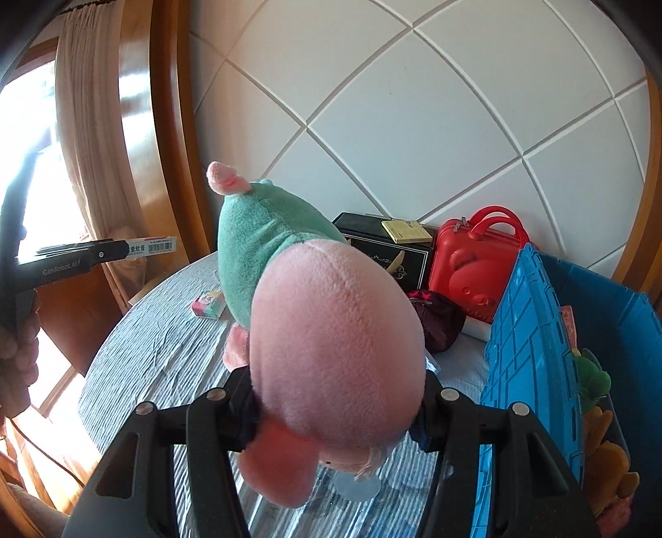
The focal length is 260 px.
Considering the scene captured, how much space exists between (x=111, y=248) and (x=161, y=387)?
454 mm

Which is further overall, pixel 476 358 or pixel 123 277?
pixel 123 277

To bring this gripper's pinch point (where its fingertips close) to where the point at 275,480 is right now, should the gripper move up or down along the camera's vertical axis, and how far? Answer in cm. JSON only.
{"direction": "down", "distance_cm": 3.4}

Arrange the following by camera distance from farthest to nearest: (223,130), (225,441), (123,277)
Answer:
(123,277) → (223,130) → (225,441)

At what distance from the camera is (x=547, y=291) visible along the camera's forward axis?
0.848ft

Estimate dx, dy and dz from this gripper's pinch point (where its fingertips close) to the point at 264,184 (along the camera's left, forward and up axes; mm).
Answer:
(40, 10, 93)

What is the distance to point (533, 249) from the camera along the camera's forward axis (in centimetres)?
33.4

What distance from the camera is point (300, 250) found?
97 millimetres

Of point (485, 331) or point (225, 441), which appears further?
point (485, 331)

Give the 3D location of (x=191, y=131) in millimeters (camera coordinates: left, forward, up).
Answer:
(498, 698, 532)

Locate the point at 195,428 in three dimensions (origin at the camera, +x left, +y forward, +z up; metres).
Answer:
(0.039, 0.058, -0.043)

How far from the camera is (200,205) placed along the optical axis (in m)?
0.856

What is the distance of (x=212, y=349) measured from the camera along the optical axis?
1.877ft

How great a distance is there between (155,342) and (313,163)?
0.694 m

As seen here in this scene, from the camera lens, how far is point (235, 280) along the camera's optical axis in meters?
0.121

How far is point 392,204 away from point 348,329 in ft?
2.229

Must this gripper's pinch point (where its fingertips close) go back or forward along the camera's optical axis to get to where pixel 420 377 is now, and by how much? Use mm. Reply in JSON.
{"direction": "back", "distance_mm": 49}

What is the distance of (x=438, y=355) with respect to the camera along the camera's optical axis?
54.6 cm

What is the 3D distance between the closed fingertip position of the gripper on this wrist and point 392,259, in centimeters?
53.8

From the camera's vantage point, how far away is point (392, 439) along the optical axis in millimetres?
70

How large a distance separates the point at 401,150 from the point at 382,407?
665 millimetres

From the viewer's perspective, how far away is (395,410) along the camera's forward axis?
0.069 metres

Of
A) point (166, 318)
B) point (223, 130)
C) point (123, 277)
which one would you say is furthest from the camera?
point (123, 277)

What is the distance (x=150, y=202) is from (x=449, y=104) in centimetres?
117.0

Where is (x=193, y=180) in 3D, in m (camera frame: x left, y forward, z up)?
(0.503, 0.791, 0.368)

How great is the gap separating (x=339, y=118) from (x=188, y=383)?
771 mm

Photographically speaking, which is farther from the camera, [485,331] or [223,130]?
[223,130]
